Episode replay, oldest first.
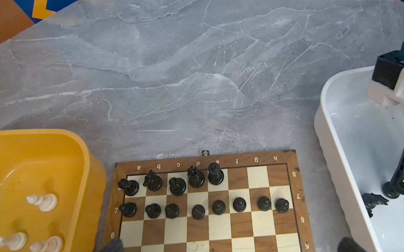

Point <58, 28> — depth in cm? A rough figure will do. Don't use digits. forty-five centimetres
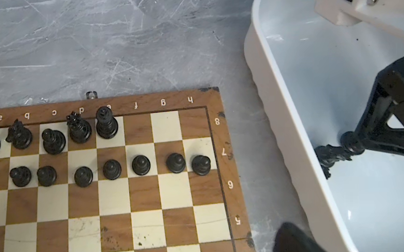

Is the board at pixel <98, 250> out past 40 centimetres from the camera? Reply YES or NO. NO
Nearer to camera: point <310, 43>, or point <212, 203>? point <212, 203>
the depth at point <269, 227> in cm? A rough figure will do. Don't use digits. thirty centimetres
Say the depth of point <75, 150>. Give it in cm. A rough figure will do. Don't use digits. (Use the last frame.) twenty-seven centimetres
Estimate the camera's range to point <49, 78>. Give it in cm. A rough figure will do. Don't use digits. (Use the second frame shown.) twenty-nine centimetres
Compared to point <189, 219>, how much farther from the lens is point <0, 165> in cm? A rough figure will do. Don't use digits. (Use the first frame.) six centimetres
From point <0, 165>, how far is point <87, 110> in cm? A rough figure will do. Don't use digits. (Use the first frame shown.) twelve centimetres
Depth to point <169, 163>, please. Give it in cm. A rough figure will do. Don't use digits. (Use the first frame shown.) thirty centimetres
